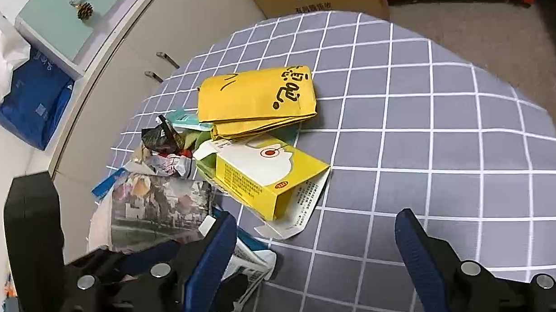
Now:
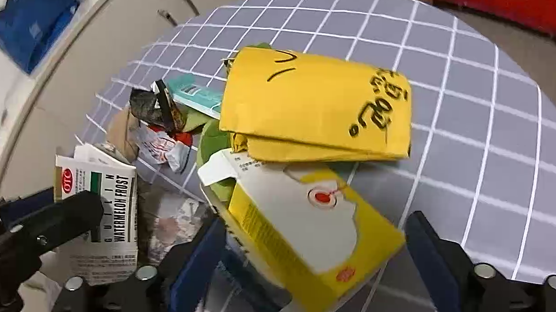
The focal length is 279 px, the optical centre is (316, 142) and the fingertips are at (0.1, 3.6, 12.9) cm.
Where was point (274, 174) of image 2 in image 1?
[239, 146]
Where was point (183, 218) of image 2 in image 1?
[194, 193]
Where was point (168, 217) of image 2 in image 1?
[183, 195]
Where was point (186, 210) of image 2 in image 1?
[195, 188]
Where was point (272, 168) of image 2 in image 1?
[238, 144]
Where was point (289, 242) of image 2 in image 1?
[247, 176]
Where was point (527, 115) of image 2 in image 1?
[420, 64]
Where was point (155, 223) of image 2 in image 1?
[175, 202]
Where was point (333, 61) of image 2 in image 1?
[259, 70]
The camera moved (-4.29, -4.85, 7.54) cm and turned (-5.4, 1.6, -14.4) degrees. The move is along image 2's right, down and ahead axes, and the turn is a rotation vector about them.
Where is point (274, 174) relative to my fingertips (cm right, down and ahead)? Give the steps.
In image 1: (239, 146)
Lens distortion: small
Corrected for the turn = (239, 146) rotated by (5.4, -1.6, 14.4) degrees = (235, 99)
Shift in y = 99 - 174 = -75 px
Pixels from centre = 99 - 142 = -43 px
Depth = (focal length * move down - pixels from centre * move ahead) / shift = (279 * (-4.85) - (-43) * 7.54) / (-75) = (-1353.15 - (-324.22)) / (-75) = -1028.93 / (-75) = 13.7 cm
Right of the camera = (x - centre x) * depth / focal length = (274 - 316) * 13.7 / 279 = -2.1 cm
Down from the camera = (y - centre y) * depth / focal length = (174 - 142) * 13.7 / 279 = 1.6 cm
From the fingertips = (right, down, depth) - fingertips = (-2.1, 1.6, 13.7) - (0.1, 3.6, 12.9) = (-2.2, -2.0, 0.8) cm
If I closed now, would that point be between the fingertips? maybe
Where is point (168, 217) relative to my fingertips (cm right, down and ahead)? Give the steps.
In image 1: (183, 195)
Lens distortion: too large to triangulate
Depth ≈ 14.2 cm
Right of the camera ≈ -8.7 cm
Down from the camera ≈ 4.4 cm
From the fingertips = (right, down, depth) - fingertips = (-8.7, 4.4, 14.2) - (0.1, 3.6, 12.9) = (-8.8, 0.8, 1.3) cm
If I closed now, would that point be between the fingertips? no
